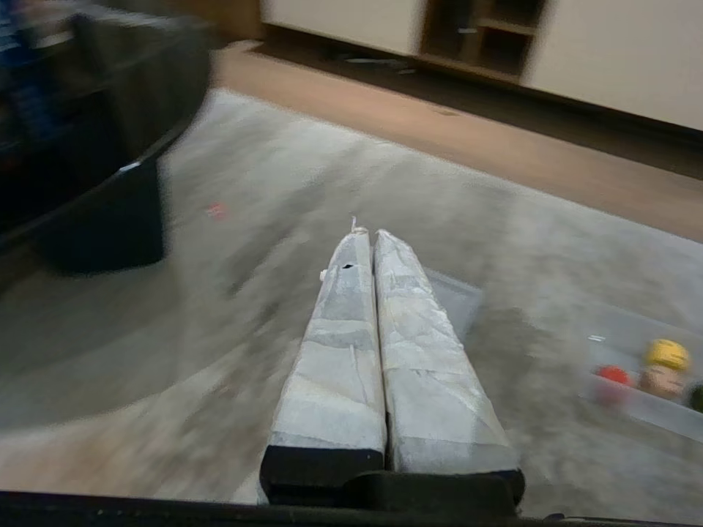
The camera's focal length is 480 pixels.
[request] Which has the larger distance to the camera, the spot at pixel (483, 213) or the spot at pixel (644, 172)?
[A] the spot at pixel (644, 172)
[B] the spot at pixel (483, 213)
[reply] A
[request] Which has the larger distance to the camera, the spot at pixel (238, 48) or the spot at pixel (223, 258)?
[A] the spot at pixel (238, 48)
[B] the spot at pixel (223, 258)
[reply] A
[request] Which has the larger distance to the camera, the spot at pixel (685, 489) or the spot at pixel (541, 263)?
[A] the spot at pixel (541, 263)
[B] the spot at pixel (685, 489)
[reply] A
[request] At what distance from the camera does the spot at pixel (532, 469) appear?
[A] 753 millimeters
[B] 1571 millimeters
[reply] A
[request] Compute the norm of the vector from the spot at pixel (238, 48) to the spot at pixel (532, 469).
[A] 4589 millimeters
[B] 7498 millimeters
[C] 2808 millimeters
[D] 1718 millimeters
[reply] D
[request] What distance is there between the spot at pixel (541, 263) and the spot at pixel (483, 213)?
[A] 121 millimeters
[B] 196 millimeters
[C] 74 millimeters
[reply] B
